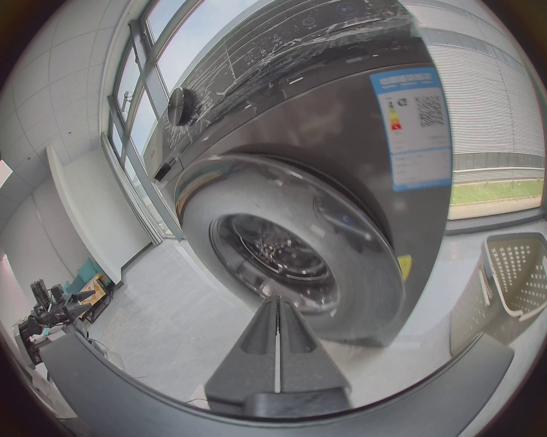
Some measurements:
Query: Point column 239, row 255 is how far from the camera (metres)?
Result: 0.42
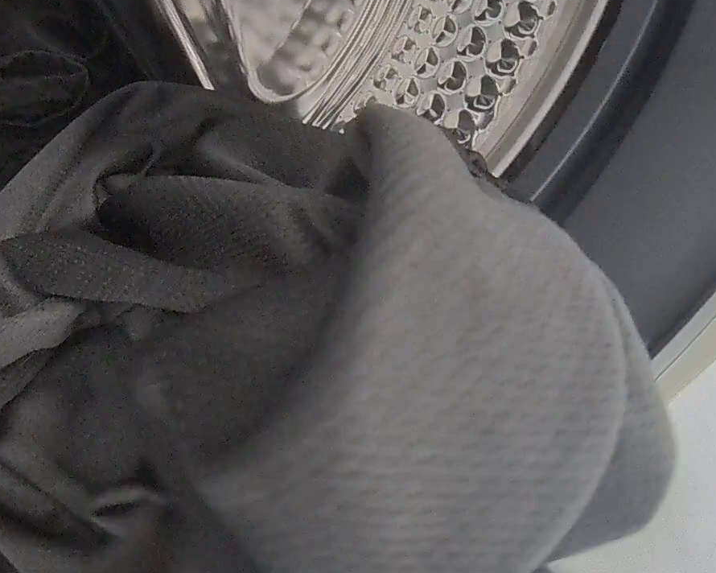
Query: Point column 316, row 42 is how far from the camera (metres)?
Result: 0.29
